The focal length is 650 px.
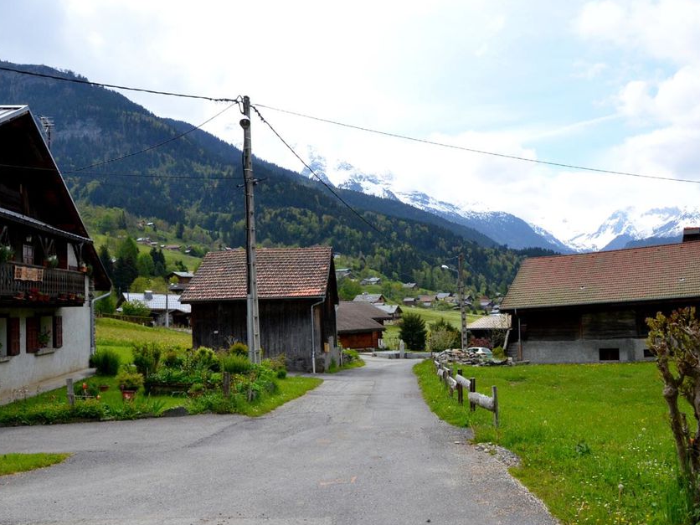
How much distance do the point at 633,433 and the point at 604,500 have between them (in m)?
5.45

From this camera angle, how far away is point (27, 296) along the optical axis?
68.8ft

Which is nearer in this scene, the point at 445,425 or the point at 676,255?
the point at 445,425

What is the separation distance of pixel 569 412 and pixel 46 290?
17.7 meters

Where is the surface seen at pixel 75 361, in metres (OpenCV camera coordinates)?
(-12.02, 4.34, 28.59)

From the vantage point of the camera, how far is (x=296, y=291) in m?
35.0

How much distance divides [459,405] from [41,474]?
10.4 m

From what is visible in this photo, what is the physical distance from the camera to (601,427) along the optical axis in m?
13.1

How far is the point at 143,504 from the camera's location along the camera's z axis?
8269mm

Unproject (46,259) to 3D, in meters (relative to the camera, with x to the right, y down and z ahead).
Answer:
(-10.85, -0.09, 23.34)

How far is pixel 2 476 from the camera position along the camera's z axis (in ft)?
34.3

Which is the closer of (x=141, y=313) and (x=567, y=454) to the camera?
(x=567, y=454)

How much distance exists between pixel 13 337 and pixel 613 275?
33.2 m

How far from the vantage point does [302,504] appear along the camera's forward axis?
26.3 ft

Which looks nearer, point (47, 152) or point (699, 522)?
point (699, 522)

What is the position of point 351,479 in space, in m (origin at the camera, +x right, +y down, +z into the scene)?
(0.02, 3.14, 9.34)

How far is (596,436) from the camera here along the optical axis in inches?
459

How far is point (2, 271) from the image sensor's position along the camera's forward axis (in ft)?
64.4

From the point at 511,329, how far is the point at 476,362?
128 inches

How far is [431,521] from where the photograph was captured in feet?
23.6

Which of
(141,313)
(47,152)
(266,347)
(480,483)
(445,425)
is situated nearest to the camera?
(480,483)

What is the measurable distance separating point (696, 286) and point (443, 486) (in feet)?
109

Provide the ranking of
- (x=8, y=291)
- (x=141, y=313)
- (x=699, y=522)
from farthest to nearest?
(x=141, y=313), (x=8, y=291), (x=699, y=522)
